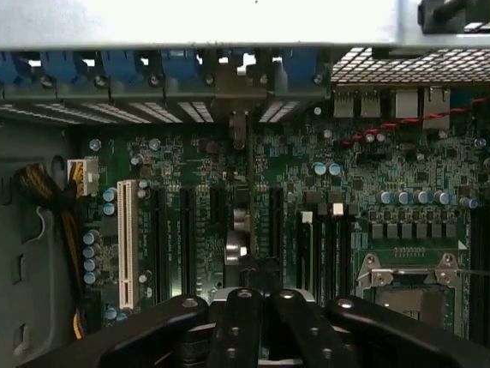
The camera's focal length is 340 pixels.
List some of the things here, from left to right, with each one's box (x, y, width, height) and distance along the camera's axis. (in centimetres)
1. blue plastic clip: [40, 51, 47, 34]; 11.4 cm
2. blue silver capacitor: [82, 230, 18, 15]; 22.9 cm
3. blue silver capacitor: [82, 244, 18, 15]; 22.9 cm
4. blue plastic clip: [101, 51, 44, 33]; 11.4 cm
5. blue silver capacitor: [102, 187, 15, 15]; 22.7 cm
6. blue silver capacitor: [103, 202, 13, 14]; 22.8 cm
7. blue silver capacitor: [105, 308, 12, 12]; 23.2 cm
8. beige expansion slot: [117, 180, 22, 130]; 22.2 cm
9. black memory slot: [152, 189, 18, 115]; 23.4 cm
10. blue plastic clip: [162, 49, 38, 34]; 11.6 cm
11. black memory slot: [180, 188, 17, 107]; 22.9 cm
12. black memory slot: [269, 188, 15, 70]; 22.9 cm
13. blue plastic clip: [282, 47, 36, 40]; 11.6 cm
14. blue silver capacitor: [314, 162, 13, 14]; 22.8 cm
15. black memory slot: [325, 218, 13, 86]; 23.1 cm
16. blue silver capacitor: [328, 162, 14, 14]; 22.9 cm
17. black memory slot: [338, 217, 16, 79]; 22.6 cm
18. blue silver capacitor: [459, 197, 21, 12]; 22.9 cm

